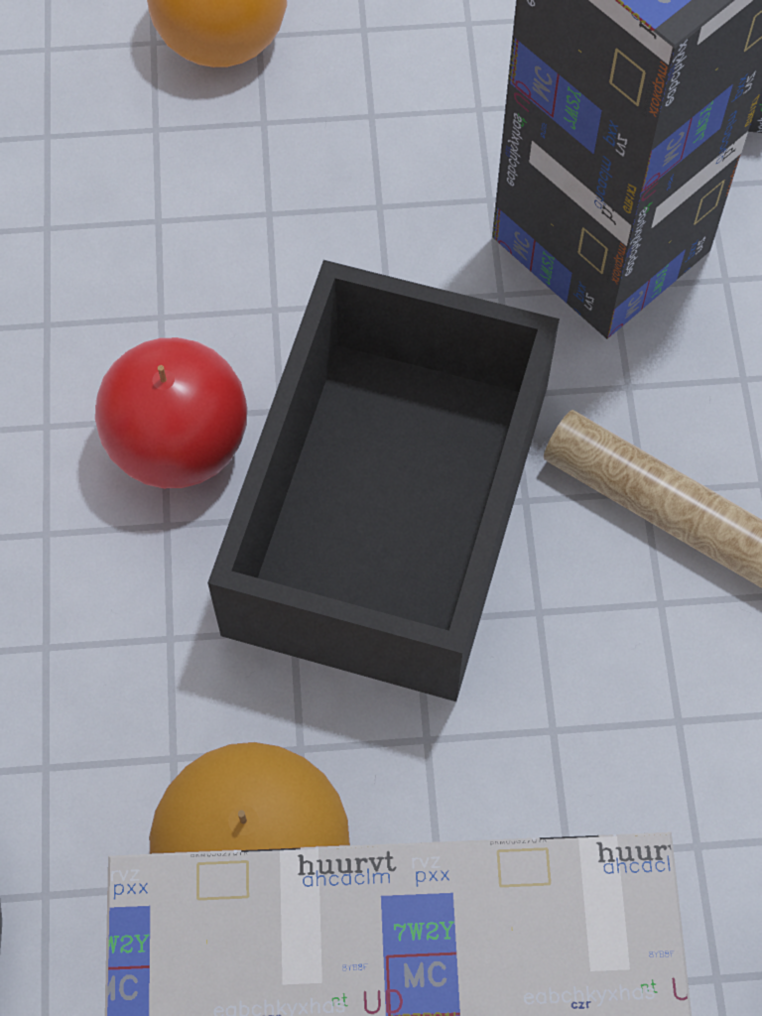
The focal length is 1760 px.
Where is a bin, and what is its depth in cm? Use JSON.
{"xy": [384, 479], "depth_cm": 76.8}
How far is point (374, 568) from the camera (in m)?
0.75
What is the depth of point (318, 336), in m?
0.74
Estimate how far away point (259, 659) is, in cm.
73.7
